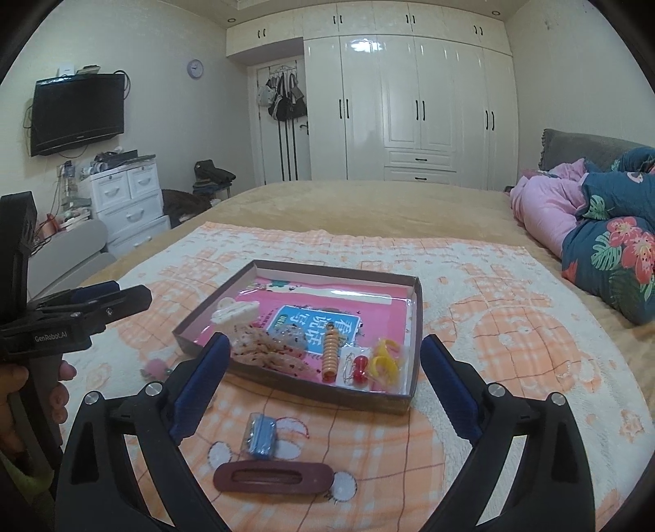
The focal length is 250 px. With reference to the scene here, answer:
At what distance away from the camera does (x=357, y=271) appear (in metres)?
0.42

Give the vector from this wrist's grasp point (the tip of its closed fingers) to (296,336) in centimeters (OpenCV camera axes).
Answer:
(-3.6, 4.6, 17.2)

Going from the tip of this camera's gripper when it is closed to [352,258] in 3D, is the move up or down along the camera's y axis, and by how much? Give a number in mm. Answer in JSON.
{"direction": "up", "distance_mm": 58}

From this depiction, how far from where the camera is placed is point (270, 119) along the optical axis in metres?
2.92

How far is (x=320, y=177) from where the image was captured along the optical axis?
265.1 cm

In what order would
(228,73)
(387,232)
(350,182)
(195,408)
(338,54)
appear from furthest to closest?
(228,73), (338,54), (350,182), (387,232), (195,408)

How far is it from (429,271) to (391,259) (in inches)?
3.42

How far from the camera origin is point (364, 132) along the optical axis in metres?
2.33

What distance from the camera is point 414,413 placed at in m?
0.21

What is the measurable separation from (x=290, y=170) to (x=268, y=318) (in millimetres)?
3197

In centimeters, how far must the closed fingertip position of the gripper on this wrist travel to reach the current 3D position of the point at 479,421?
8.7

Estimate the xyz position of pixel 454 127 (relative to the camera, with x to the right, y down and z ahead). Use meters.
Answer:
(1.348, -1.474, 2.057)

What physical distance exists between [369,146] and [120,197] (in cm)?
230.2

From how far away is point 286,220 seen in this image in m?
0.82

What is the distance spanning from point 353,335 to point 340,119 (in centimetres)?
260.1

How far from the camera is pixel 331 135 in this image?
242.1cm

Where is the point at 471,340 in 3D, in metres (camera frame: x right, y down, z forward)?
(0.201, 0.098, 0.292)

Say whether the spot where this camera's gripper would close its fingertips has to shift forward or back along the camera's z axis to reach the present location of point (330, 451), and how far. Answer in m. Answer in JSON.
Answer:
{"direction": "forward", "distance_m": 0.058}

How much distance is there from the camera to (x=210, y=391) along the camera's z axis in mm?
83

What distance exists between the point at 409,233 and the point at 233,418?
24.42 inches

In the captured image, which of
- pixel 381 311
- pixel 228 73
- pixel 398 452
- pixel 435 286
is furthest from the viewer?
pixel 228 73

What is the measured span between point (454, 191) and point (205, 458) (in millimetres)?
1627

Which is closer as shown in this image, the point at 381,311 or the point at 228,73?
the point at 381,311

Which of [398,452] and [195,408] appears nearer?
[195,408]

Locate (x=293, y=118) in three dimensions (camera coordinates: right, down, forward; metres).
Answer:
(-0.407, -1.945, 2.803)

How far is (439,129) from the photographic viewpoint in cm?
211.8
